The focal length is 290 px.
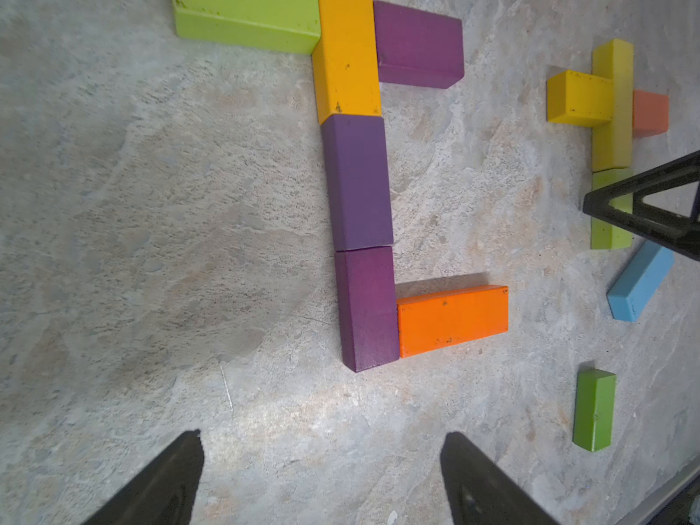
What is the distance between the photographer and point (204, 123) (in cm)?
12.3

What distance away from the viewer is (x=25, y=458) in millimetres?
95

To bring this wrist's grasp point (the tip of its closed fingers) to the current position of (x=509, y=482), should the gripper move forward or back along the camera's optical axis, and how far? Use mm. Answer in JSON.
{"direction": "back", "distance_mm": 21}

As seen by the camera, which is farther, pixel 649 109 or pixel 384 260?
pixel 649 109

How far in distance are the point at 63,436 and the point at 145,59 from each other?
14.1 cm

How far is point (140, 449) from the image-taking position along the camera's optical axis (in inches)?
4.43

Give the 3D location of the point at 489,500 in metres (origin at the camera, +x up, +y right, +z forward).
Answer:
(-0.052, 0.032, 0.069)

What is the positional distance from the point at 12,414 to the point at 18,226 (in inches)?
2.51

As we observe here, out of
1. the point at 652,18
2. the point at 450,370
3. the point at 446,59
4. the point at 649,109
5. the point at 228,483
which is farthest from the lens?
the point at 652,18

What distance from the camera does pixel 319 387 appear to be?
0.495ft

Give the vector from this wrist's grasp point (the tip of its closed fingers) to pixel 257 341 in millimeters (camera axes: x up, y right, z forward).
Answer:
(19, -36, 43)

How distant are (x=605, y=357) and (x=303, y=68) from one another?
0.336 metres

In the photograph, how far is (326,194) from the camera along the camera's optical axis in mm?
151

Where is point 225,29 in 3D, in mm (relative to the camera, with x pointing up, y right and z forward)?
(88, -51, 119)

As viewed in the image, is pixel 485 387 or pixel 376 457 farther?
pixel 485 387

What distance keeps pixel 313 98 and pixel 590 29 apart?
246 millimetres

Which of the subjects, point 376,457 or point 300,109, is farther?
point 376,457

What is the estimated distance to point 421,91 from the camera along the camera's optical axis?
17.8 centimetres

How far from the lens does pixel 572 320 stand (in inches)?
10.19

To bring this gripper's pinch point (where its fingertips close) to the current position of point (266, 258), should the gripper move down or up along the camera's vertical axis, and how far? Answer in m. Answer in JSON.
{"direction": "up", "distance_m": 0.056}

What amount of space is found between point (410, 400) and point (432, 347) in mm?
37

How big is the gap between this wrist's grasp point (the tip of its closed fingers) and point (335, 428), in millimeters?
70

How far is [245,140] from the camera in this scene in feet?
0.431

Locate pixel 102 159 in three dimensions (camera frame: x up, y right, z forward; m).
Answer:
(0.037, -0.095, 0.106)

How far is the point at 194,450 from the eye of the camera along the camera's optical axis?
0.268ft

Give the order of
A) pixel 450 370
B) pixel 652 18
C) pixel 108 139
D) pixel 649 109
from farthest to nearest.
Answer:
pixel 652 18 > pixel 649 109 > pixel 450 370 > pixel 108 139

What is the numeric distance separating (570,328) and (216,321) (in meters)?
0.275
